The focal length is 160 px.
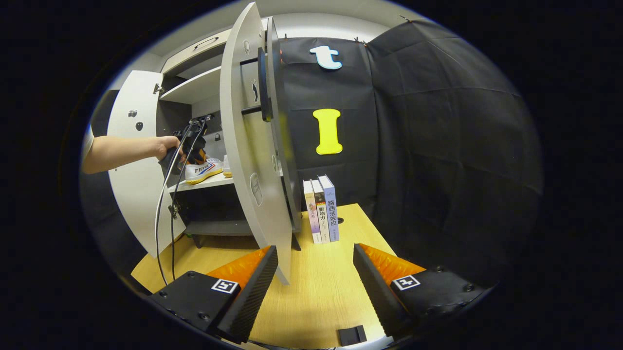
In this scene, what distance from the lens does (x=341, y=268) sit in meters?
0.405

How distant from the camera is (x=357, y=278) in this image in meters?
0.354

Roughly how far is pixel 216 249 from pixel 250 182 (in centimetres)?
59.7

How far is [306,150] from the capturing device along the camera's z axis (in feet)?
2.709

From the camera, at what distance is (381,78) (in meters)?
0.698

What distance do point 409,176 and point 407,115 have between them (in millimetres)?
379

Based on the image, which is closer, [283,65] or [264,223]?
[264,223]

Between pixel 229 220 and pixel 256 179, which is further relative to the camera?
pixel 229 220

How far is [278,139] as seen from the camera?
0.380 m

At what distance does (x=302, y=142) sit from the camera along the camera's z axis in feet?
2.651

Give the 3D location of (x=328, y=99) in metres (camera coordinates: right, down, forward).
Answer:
(0.099, -0.520, 0.784)

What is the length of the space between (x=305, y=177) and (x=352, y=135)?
0.397m

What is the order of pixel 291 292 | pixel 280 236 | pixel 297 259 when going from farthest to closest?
pixel 297 259, pixel 291 292, pixel 280 236

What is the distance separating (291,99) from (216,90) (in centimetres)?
41.1

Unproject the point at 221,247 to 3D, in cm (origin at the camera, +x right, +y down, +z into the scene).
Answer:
(-40.1, 34.7, 54.0)

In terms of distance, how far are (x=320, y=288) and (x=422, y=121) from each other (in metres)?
0.871

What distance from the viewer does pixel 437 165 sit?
53.8 cm

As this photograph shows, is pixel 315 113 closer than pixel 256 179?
No

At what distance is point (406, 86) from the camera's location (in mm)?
559

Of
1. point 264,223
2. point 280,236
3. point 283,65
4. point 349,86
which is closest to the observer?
point 264,223

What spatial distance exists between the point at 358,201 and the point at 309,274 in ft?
2.389

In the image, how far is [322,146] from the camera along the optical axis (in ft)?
2.762

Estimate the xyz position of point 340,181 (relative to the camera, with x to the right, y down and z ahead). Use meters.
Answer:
(0.180, 0.017, 0.940)
